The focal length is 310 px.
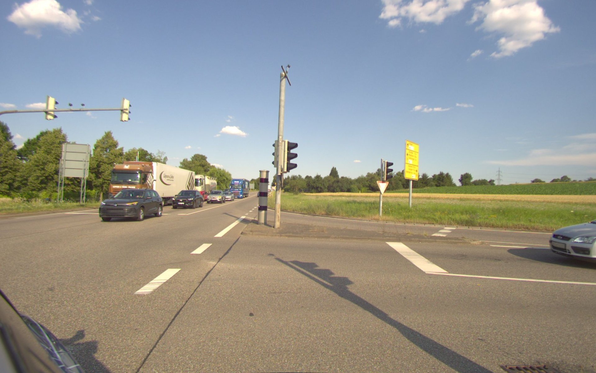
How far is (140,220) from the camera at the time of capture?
52.4ft

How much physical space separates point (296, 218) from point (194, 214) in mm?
7628

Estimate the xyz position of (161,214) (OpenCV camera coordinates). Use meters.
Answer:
(-8.00, 1.72, 18.85)

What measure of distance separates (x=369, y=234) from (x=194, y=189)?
115 ft

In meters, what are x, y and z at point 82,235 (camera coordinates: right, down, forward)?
(-7.51, 1.71, 11.04)

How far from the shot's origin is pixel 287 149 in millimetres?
11160

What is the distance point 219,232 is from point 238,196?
50.7m

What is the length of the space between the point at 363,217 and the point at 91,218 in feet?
53.3

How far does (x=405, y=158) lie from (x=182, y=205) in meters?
18.4

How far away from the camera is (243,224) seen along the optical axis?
51.7 ft

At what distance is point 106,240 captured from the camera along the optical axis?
9.84m

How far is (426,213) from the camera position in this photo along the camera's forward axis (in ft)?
61.5

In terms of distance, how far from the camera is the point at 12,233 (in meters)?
11.4

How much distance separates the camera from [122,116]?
16.4m

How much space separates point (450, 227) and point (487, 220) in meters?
2.15

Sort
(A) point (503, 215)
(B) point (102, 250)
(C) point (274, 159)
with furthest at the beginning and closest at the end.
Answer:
(A) point (503, 215)
(C) point (274, 159)
(B) point (102, 250)

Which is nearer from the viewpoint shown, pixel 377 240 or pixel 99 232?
pixel 377 240

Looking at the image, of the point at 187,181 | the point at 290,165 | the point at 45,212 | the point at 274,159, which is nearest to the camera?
the point at 290,165

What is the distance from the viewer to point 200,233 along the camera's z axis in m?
12.0

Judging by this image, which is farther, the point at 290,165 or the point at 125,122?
the point at 125,122

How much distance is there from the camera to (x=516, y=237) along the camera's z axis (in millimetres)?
12124

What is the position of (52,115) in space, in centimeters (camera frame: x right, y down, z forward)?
(-1273, -360, 1640)

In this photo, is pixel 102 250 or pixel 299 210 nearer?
pixel 102 250
